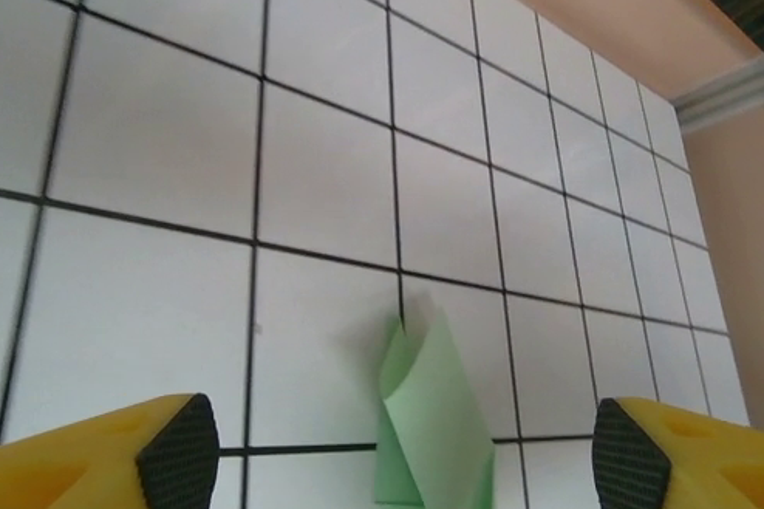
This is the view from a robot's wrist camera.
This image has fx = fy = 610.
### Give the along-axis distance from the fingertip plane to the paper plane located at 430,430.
Roughly 19.0 centimetres ahead of the tips.

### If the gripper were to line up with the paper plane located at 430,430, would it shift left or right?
Right, I think.

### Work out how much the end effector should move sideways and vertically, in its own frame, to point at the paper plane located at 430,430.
It's 1.7 centimetres right and 20.4 centimetres down in the gripper's frame.

